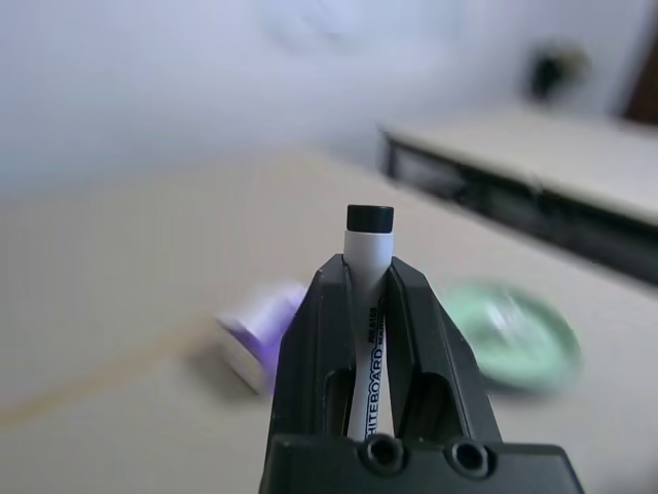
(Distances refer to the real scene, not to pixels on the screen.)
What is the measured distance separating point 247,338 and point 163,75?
2.743ft

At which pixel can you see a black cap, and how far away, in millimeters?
[370, 218], 117 millimeters

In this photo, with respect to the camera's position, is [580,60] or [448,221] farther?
[580,60]

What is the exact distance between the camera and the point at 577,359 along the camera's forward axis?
1.838ft

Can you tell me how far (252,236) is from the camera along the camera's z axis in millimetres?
758

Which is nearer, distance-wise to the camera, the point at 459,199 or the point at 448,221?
the point at 448,221

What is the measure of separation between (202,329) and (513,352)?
429 millimetres

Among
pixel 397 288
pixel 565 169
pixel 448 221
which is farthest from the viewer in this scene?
pixel 565 169

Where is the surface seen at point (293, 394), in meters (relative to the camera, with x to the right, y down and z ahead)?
(-0.007, 0.028, 0.078)

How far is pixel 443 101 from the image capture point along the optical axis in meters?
1.755

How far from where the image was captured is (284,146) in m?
1.214

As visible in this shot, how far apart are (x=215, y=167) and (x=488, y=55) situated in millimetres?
1429

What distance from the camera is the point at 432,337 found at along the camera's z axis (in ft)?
0.297

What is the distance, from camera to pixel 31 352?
486mm

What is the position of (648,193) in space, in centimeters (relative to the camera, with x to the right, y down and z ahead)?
(97.5, -16.6, 122.3)

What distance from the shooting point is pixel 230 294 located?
61.0cm

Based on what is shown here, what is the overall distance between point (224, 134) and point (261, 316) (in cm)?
85.6

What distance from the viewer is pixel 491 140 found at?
1556 millimetres
